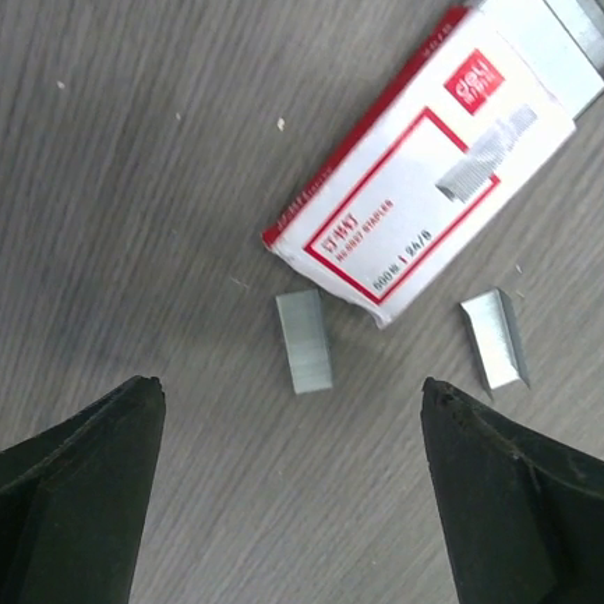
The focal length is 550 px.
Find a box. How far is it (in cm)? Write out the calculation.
Location: (466, 122)
Endpoints: (328, 290), (521, 59)
Span in pixels = √((521 - 328)² + (290 - 59)²) = 301 px
Real span ≈ 6.7 cm
Depth = focal length × real span / span in pixels = 550 × 6.7 / 301 = 12.2 cm
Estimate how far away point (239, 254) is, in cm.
14.5
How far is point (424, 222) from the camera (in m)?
0.134
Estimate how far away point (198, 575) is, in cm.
20.9
